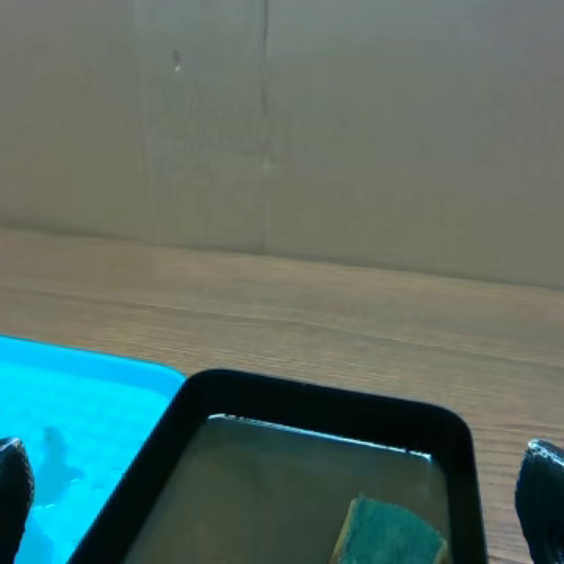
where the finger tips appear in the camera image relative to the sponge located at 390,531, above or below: Above
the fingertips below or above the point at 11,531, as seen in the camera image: Above
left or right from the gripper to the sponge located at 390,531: Right
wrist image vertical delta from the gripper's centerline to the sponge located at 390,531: Down by 15.1cm
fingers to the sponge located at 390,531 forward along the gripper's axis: 10.8cm
